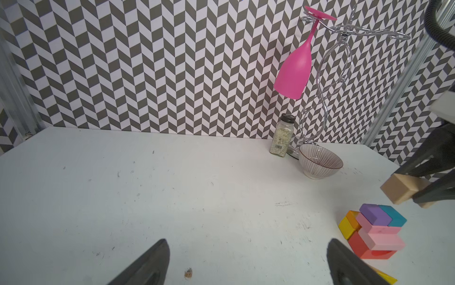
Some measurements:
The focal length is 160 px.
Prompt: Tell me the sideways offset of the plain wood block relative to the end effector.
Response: right by 21.9 centimeters

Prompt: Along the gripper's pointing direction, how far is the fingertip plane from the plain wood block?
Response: about 11.8 centimeters

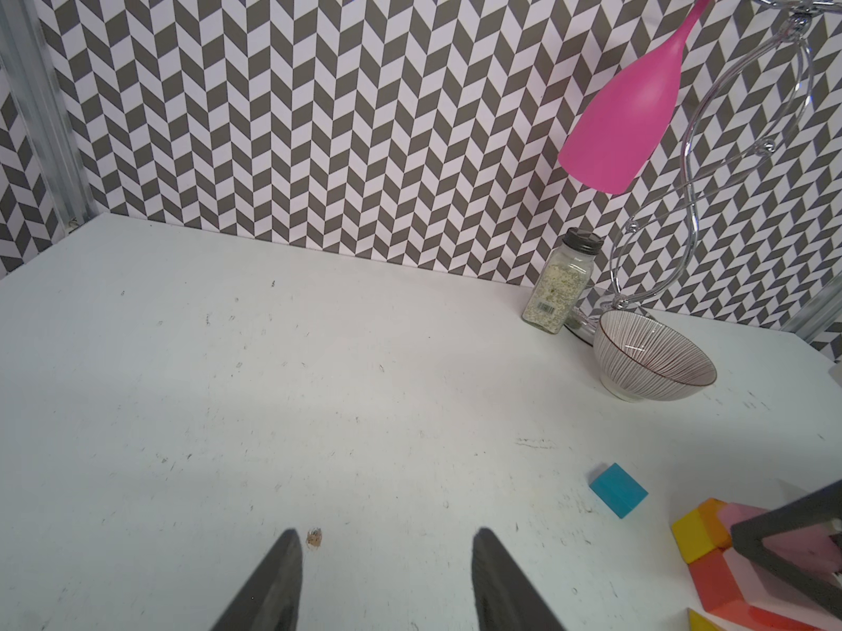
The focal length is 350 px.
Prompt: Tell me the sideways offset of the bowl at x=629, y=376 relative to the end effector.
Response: right by 25.0 centimeters

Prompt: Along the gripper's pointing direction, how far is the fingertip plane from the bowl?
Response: about 24.0 centimeters

